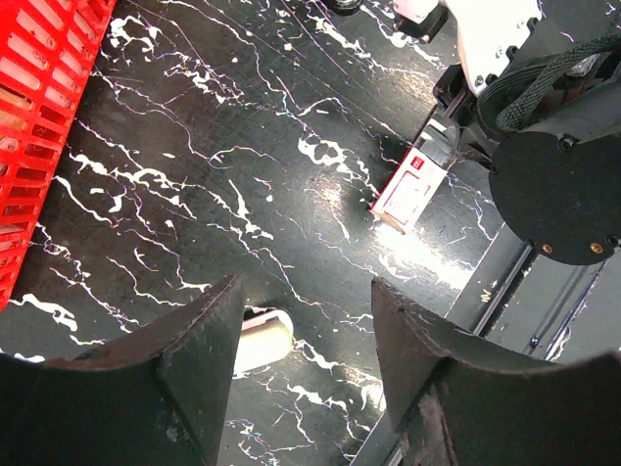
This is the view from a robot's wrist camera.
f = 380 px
the stapler at (262,336) camera range (inches): 11.4
further back: the basket at (35,115) or the point at (243,405): point at (243,405)
the staple box at (412,186) range from camera (inches): 13.4
sensor-to-point at (356,80) distance (inches): 13.6
lens-to-point at (18,332) distance (inches): 12.9
depth of the point at (365,198) (inches): 13.7
the point at (361,360) depth estimate (inches): 13.8
the point at (260,232) z-depth (inches): 13.4
